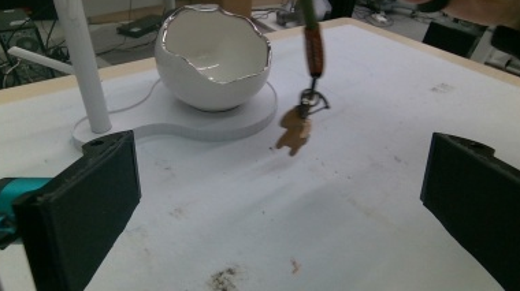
- Does the cracked eggshell have a width larger than 2.4 in?
- Yes
